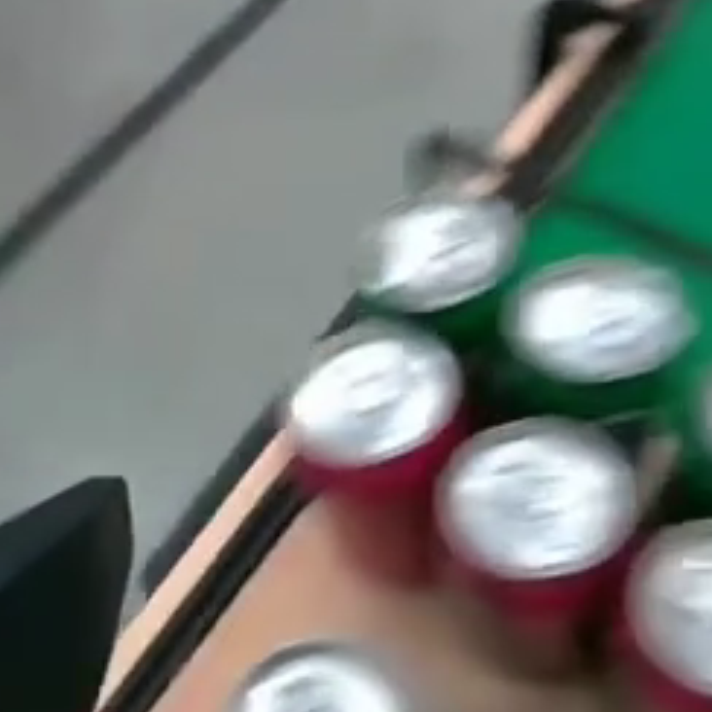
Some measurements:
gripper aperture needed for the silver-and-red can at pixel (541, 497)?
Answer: 55 millimeters
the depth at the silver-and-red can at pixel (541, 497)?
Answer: 295 millimeters
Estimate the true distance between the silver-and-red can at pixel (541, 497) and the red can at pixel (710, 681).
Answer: 70 millimeters
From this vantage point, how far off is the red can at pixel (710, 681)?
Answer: 263 millimeters
